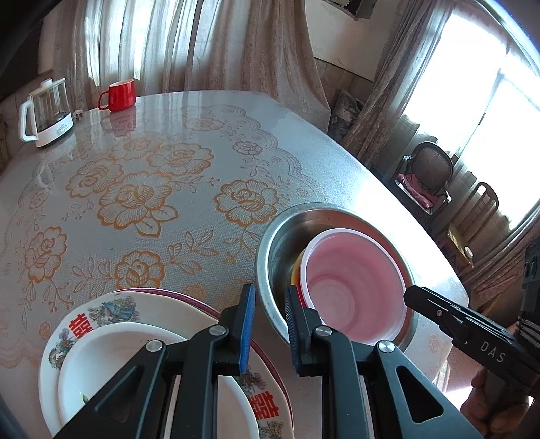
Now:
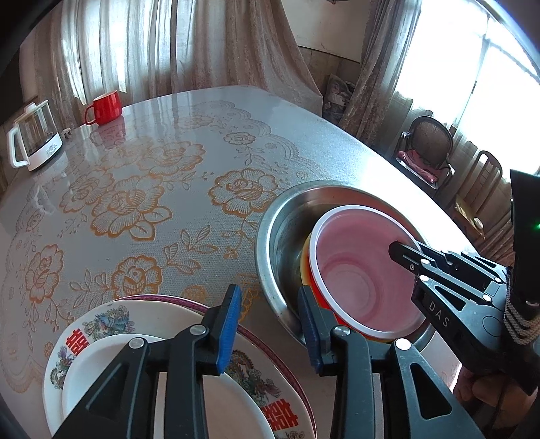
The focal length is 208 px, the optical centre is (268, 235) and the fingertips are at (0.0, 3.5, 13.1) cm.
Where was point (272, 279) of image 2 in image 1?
[268, 287]
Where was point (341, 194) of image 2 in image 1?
[336, 217]
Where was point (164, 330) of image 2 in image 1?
[168, 323]
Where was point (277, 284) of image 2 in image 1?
[272, 292]
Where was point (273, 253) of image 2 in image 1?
[270, 264]
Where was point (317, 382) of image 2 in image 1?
[294, 381]
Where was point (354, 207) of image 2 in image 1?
[348, 230]
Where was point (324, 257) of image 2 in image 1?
[313, 271]
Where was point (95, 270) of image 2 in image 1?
[99, 258]
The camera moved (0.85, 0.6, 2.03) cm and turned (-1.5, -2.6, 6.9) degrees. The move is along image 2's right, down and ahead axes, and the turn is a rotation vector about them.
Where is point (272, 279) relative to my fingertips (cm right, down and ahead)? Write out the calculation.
Match in image 1: (268, 287)
Lens distortion: small
Without the rotation = (268, 287) rotated by (1.5, 2.6, -6.9) degrees = (283, 280)
Parallax in x = 283 - 272 = 11 px
Pixels from centre = 283 - 268 = 15 px
Depth = (focal length * move right - pixels from centre * move ahead) / parallax = (208 * 0.85 - 15 * 2.03) / 11 = (176.8 - 30.45) / 11 = 146.35 / 11 = 13.3 cm
Right of the camera = (x - centre x) * depth / focal length = (272 - 268) * 13.3 / 208 = 0.3 cm
Down from the camera = (y - centre y) * depth / focal length = (279 - 235) * 13.3 / 208 = 2.8 cm
From the fingertips = (right, down, depth) - fingertips = (0.3, 2.8, 13.3) - (0.0, 3.5, 13.1) = (0.3, -0.7, 0.2) cm
Between the fingers? maybe
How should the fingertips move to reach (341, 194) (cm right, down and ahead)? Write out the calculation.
Match in image 1: (336, 217)
Lens distortion: small
Without the rotation = (336, 217) rotated by (1.5, 2.6, -6.9) degrees = (344, 202)
Parallax in y = 202 - 194 = 8 px, too small to triangulate
Estimated depth ~ 19.6 cm
Right of the camera ~ 7.3 cm
Down from the camera ~ -4.2 cm
From the fingertips = (right, down, depth) - fingertips = (7.3, -4.2, 19.6) - (0.0, 3.5, 13.1) = (7.3, -7.7, 6.5) cm
Between the fingers? no
